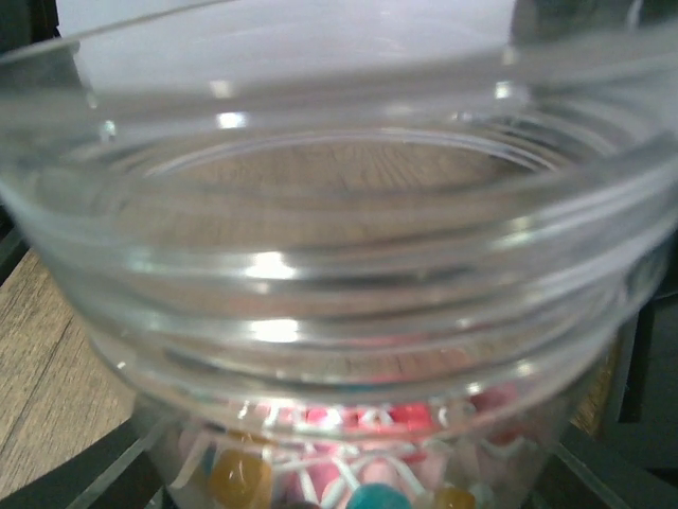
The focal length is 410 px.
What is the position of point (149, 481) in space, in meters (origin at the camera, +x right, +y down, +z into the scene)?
(-0.025, 0.031, 0.055)

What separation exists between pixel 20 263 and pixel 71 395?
104 millimetres

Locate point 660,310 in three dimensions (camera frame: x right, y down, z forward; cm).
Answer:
(10.4, 1.8, 13.1)

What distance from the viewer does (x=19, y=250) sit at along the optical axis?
0.22 meters

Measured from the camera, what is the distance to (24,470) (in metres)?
0.13

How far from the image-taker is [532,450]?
0.06 m

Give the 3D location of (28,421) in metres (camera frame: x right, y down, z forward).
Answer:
(-0.107, 0.058, 0.141)

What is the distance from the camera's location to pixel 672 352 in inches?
4.51

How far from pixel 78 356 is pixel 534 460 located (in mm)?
169

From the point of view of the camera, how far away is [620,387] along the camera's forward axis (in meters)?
0.11

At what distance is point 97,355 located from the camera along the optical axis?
165 mm

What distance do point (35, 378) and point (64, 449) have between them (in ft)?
0.12

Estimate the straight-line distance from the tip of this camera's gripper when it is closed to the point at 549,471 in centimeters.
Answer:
4.9

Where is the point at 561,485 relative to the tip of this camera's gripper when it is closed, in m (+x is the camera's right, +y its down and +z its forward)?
(0.027, -0.005, -0.043)

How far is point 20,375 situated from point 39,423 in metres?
0.03

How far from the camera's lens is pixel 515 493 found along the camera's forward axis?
6.2 cm

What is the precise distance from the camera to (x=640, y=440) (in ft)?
0.31

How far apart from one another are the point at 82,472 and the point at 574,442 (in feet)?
0.23

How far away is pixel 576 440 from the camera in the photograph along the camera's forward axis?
6.2 centimetres
